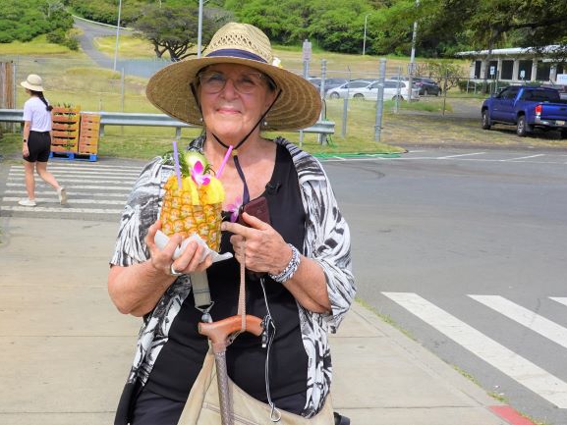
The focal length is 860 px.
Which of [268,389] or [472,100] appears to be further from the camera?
[472,100]

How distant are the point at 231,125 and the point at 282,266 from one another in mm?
506

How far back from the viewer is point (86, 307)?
23.2ft

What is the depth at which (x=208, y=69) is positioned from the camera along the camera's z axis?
2743 mm

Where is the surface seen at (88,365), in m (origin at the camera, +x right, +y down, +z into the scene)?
(-1.27, 1.00, 5.64)

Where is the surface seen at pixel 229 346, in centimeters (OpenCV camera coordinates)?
(-16, 40, 255)

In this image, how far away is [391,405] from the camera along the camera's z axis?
203 inches

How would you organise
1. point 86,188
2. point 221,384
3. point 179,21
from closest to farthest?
point 221,384
point 86,188
point 179,21

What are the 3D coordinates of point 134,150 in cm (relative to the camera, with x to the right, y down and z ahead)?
(-359, -149, 2078)

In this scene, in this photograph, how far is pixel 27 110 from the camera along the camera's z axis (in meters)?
11.6

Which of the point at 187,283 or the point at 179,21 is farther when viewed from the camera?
the point at 179,21

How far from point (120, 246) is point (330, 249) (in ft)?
2.10

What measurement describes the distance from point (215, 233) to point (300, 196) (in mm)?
497

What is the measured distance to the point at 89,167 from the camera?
17.5 meters

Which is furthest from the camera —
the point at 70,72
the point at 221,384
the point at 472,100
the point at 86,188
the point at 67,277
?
the point at 472,100

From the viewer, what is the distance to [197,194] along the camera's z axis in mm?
2199

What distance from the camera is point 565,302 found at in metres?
8.21

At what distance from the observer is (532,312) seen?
781cm

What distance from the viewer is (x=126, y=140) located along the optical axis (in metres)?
22.7

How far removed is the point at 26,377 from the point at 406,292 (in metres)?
4.15

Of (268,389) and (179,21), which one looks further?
(179,21)

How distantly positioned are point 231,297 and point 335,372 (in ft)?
10.9

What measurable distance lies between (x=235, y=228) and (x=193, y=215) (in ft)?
0.55
